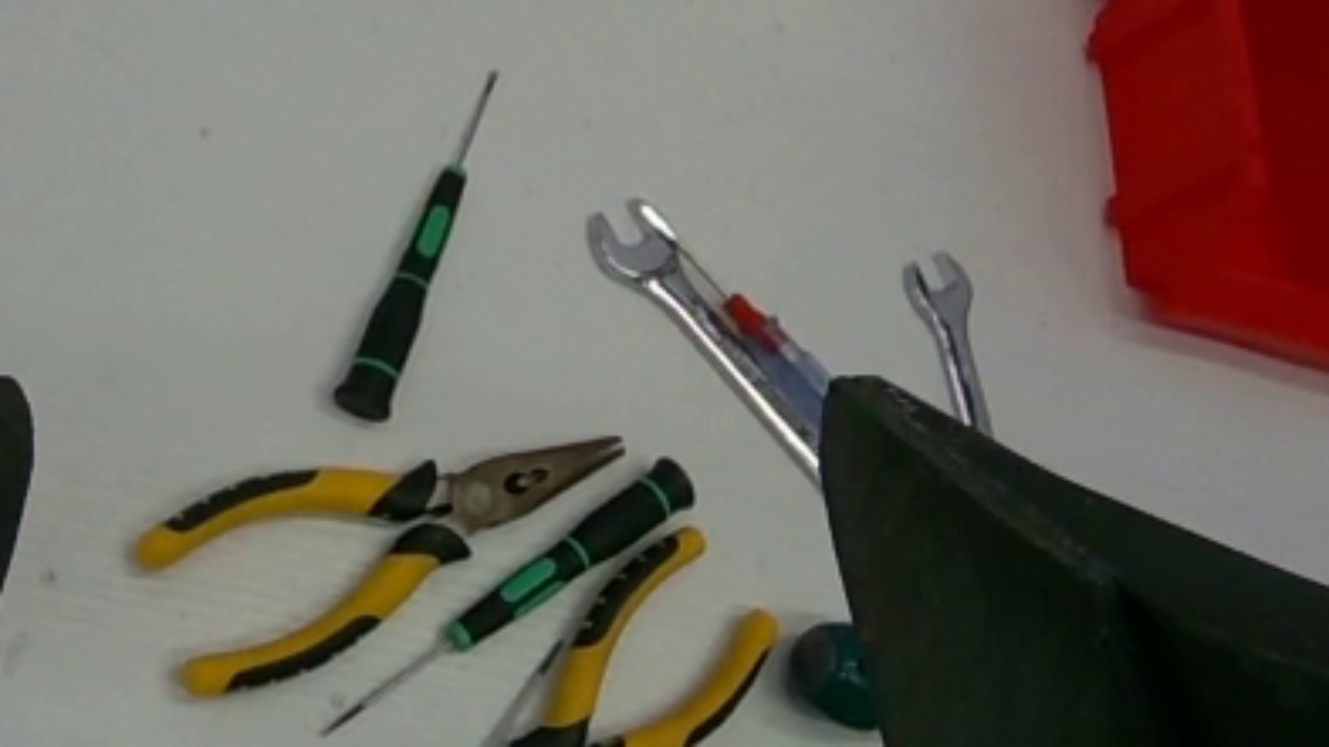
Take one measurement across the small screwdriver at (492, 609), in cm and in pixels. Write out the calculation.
Real span ≈ 14.5 cm
Edges: (321, 730), (684, 476)
Span in pixels = sqrt((684 - 321)^2 + (730 - 476)^2) = 443 px
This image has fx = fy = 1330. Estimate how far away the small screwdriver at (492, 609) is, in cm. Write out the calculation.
Distance from the camera = focal length * real span / span in pixels = 1330 * 14.5 / 443 = 43.5 cm
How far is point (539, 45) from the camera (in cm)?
50.9
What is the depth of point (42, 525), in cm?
38.1
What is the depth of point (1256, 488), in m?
0.56
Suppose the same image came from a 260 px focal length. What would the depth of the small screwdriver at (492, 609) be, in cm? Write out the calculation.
Distance from the camera = focal length * real span / span in pixels = 260 * 14.5 / 443 = 8.5 cm
